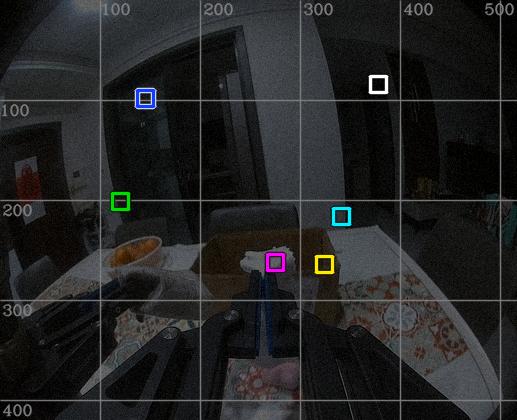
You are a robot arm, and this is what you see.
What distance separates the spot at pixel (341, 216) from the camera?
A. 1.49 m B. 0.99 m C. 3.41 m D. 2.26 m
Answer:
A
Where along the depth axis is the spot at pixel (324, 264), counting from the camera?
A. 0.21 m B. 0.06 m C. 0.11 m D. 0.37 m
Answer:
D
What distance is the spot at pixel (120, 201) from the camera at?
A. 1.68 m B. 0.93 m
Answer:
A
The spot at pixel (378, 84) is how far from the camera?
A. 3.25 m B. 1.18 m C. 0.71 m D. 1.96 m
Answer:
D
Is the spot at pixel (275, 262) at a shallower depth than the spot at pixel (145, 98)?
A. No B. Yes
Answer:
B
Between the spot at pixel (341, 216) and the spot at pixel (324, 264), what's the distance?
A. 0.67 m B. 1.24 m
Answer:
B
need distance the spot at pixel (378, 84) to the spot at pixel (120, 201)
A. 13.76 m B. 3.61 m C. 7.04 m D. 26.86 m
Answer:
B
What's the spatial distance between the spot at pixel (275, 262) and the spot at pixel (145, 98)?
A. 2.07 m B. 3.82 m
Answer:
A
